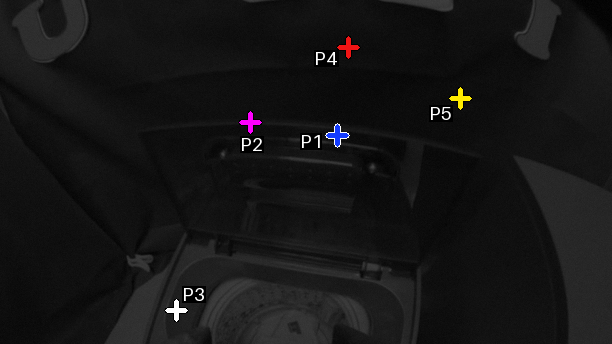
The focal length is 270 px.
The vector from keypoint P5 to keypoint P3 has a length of 69 centimetres.
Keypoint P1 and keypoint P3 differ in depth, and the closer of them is keypoint P1.
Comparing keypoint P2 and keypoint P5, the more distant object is keypoint P5.
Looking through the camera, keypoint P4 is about 46 centimetres away.
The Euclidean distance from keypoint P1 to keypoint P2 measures 8 centimetres.
